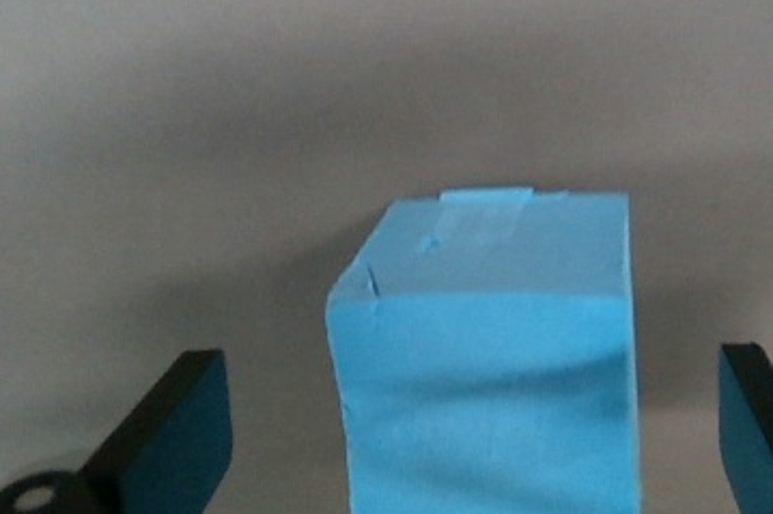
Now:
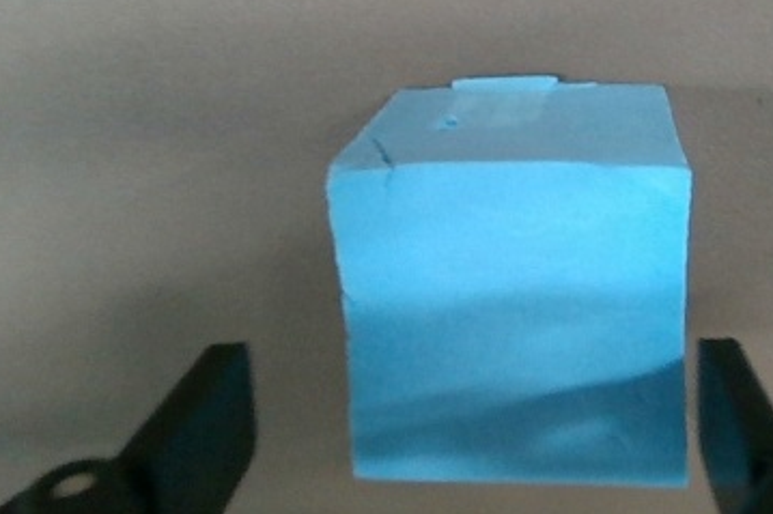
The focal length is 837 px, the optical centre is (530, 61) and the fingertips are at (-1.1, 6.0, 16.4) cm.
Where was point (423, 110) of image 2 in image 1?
[412, 228]
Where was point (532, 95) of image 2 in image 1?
[509, 209]
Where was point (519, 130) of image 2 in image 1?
[493, 252]
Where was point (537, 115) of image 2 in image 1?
[510, 233]
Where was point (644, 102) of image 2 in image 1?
[606, 215]
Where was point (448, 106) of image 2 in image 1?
[434, 223]
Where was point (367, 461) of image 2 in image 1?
out of view
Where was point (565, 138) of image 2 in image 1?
[531, 262]
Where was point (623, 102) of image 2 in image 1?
[587, 216]
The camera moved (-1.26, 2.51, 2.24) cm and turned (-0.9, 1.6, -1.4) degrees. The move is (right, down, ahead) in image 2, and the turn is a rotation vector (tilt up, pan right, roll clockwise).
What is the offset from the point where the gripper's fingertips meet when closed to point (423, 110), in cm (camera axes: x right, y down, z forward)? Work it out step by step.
In image 1: (412, 228)
Lens distortion: small
With the camera's turn undone = (412, 228) rotated by (0.9, -1.6, 1.4) degrees = (385, 212)
Parallax in y = 212 − 110 = 102 px
Pixels from centre = 212 − 61 = 151 px
Depth = (focal length × move down − pixels from centre × move ahead) / parallax = (837 × 2.51 − 151 × 2.24) / 102 = (2100.87 − 338.24) / 102 = 1762.63 / 102 = 17.3 cm
Right of the camera = (x − centre x) × depth / focal length = (423 − 530) × 17.3 / 837 = -2.2 cm
Down from the camera = (y − centre y) × depth / focal length = (110 − 61) × 17.3 / 837 = 1.0 cm
Offset = (right, down, depth) − fingertips = (-2.2, 1.0, 17.3) − (-1.1, 6.0, 16.4) = (-1.1, -5.0, 0.9) cm
Is that point where the fingertips would close? no
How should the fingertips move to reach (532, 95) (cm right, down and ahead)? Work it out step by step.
In image 1: (509, 209)
Lens distortion: small
With the camera's turn undone = (509, 209) rotated by (0.9, -1.6, 1.4) degrees = (482, 195)
Parallax in y = 195 − 95 = 100 px
Pixels from centre = 195 − 61 = 134 px
Depth = (focal length × move down − pixels from centre × move ahead) / parallax = (837 × 2.51 − 134 × 2.24) / 100 = (2100.87 − 300.16) / 100 = 1800.71 / 100 = 18.0 cm
Right of the camera = (x − centre x) × depth / focal length = (532 − 530) × 18.0 / 837 = 0.0 cm
Down from the camera = (y − centre y) × depth / focal length = (95 − 61) × 18.0 / 837 = 0.7 cm
Offset = (right, down, depth) − fingertips = (0.0, 0.7, 18.0) − (-1.1, 6.0, 16.4) = (1.1, -5.3, 1.6) cm
Is that point where the fingertips would close? no
